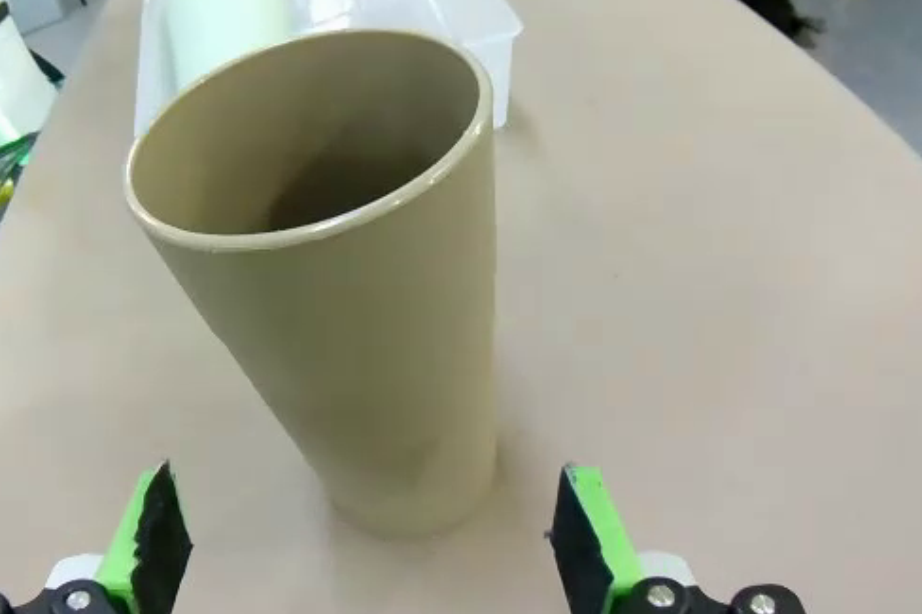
Operator: Measure longest side of the tan cup located at (312,187).
Robot: 0.123m
Operator: teleop here, will the tan cup located at (312,187) fit between the pads at 0.042m open? Write 1 for yes and 0 for no.
Robot: 0
Operator: The tan cup located at (312,187) — depth?
Robot: 0.205m
